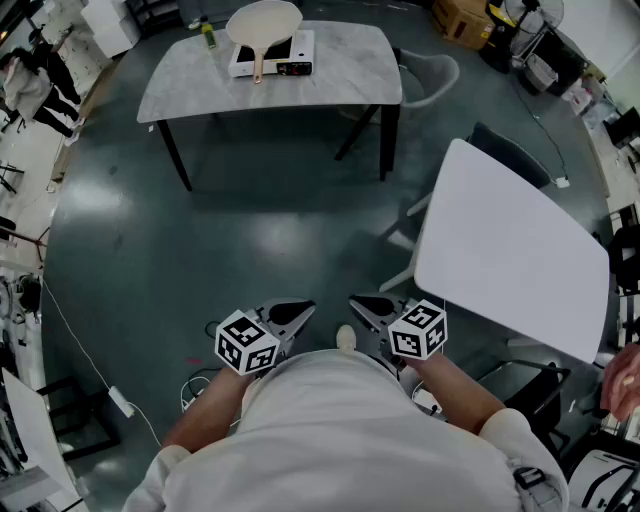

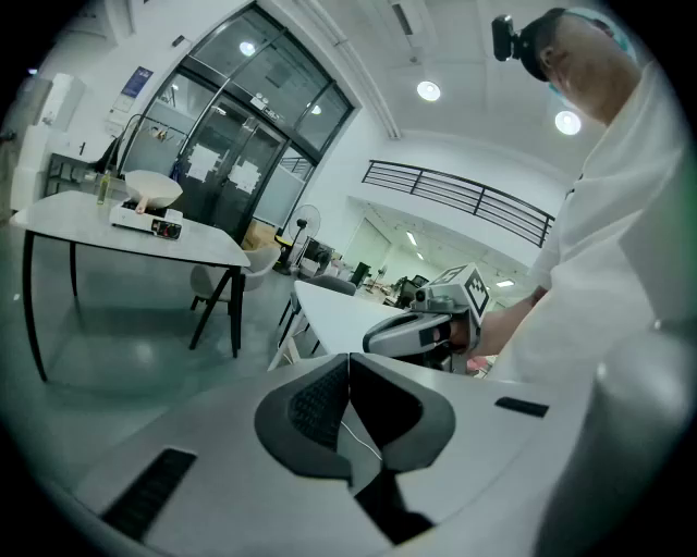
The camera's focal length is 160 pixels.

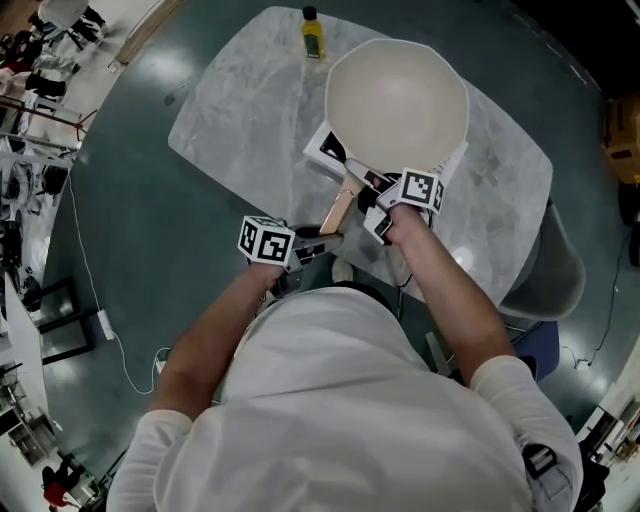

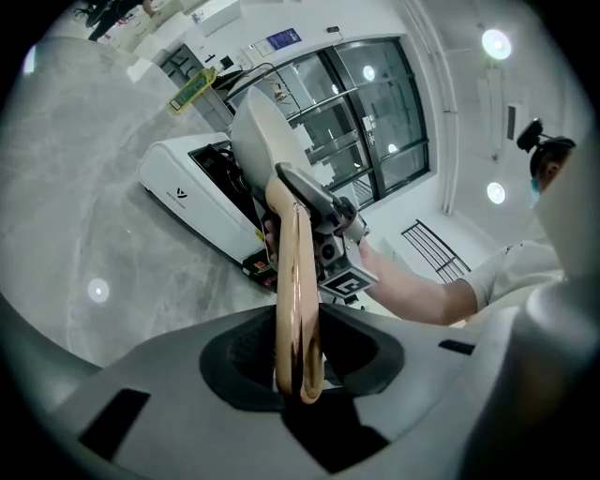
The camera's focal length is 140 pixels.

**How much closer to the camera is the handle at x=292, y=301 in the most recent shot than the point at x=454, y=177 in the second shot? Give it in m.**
2.68

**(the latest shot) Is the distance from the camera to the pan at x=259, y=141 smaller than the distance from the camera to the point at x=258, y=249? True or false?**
true

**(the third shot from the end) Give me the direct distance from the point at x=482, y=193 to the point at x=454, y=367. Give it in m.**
3.80

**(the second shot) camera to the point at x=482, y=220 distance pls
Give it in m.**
2.53

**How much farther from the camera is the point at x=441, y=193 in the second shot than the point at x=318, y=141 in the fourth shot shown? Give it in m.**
0.70

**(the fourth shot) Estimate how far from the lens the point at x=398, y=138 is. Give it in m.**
2.37

